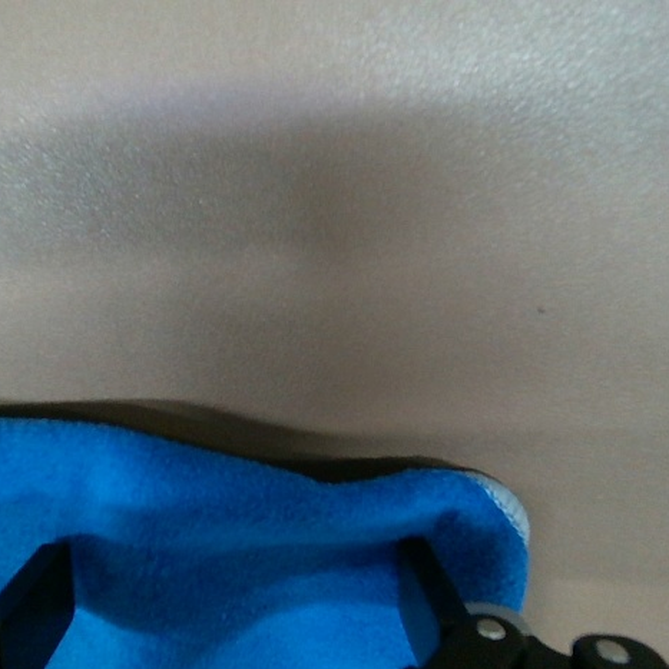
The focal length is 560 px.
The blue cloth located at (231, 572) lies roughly 2.5 centimetres from the fingertips.
